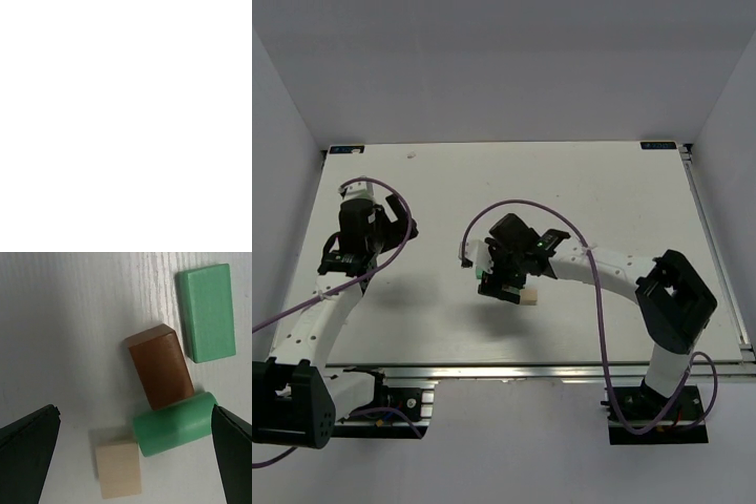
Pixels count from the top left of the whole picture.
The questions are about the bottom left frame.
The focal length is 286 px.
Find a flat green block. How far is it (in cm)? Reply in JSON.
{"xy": [204, 312], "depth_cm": 18.1}
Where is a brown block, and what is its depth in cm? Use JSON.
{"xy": [161, 366], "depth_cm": 17.3}
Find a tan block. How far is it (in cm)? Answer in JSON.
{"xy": [118, 470], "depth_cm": 20.2}
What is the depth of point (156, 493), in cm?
24.0
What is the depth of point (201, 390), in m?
0.214
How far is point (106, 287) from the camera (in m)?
0.181
